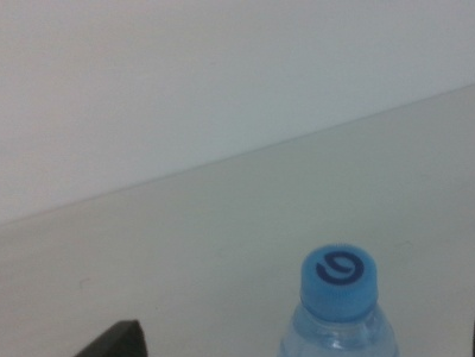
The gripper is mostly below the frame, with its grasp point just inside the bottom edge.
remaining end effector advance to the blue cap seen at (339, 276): 87 millimeters.
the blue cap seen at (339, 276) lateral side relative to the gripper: Right.
